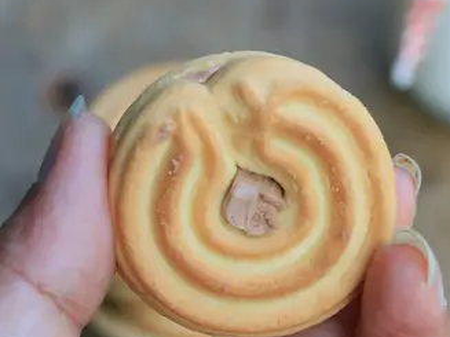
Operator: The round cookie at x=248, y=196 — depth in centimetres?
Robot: roughly 30.0 centimetres
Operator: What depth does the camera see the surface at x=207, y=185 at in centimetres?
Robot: roughly 29.7 centimetres
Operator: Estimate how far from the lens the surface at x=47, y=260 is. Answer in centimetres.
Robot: roughly 30.0 centimetres
